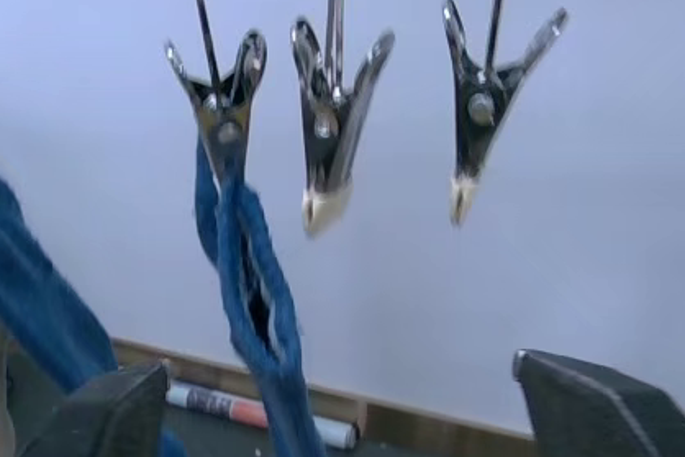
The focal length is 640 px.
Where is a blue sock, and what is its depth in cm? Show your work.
Position in the image: (231, 223)
Endpoints: (244, 358), (298, 341)
Span in the image = √((298 − 244)² + (358 − 341)²) = 57 px
Actual span ≈ 2.4 cm
Depth = focal length × actual span / span in the image = 640 × 2.4 / 57 = 26.9 cm
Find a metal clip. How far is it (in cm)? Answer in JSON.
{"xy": [333, 108], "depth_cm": 24.2}
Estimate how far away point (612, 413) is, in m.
0.08
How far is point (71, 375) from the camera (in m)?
0.27
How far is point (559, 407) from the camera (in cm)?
9.1
